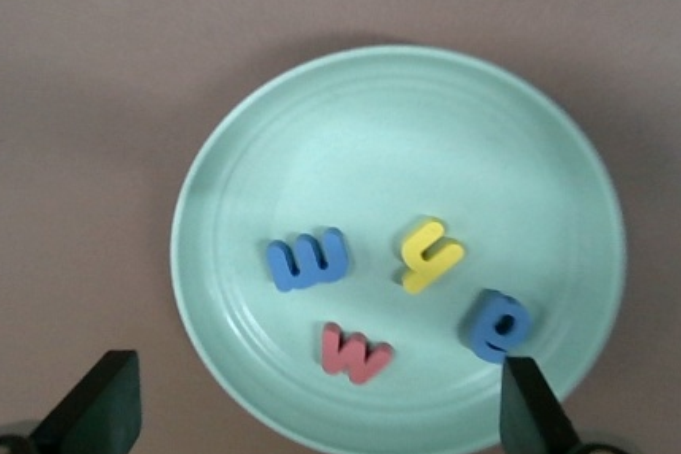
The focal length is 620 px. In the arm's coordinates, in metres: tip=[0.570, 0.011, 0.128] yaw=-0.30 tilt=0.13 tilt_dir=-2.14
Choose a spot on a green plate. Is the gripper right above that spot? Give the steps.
Green plate: pixel (388, 118)
Going straight down, the gripper lands at: (348, 226)
Error right in the image ≈ 0.019 m
Error up in the image ≈ 0.052 m
Image right, in the arm's axes = (cos(yaw), sin(yaw)) = (cos(-0.30), sin(-0.30)) = (0.955, -0.296)
Image up, in the arm's axes = (-sin(yaw), cos(yaw)) = (0.296, 0.955)
Move = error right × image right + error up × image up = 0.019 × (0.955, -0.296) + 0.052 × (0.296, 0.955) = (0.034, 0.044) m
Target = tip + move = (0.570, 0.011) + (0.034, 0.044) = (0.604, 0.055) m
Distance to move = √(0.034² + 0.044²) = 0.056 m
Lined up (within 0.02 m)? 0.056 ≥ 0.02, so no
